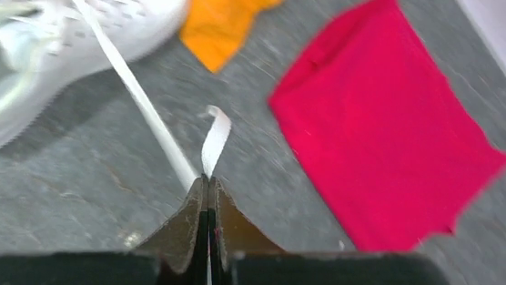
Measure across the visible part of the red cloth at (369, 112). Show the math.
Physical size ≈ 29.8 cm
Edges: (316, 37), (452, 231)
Apparent size = √((452 - 316)² + (231 - 37)²) = 237 px
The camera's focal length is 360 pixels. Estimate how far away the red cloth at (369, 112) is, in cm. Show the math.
Depth = focal length · physical size / apparent size = 360 · 29.8 / 237 = 45.3 cm
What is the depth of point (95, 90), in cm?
36.5
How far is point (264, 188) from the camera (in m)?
0.40
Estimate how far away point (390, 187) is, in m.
0.43
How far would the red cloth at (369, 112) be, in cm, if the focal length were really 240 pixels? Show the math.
Depth = focal length · physical size / apparent size = 240 · 29.8 / 237 = 30.2 cm
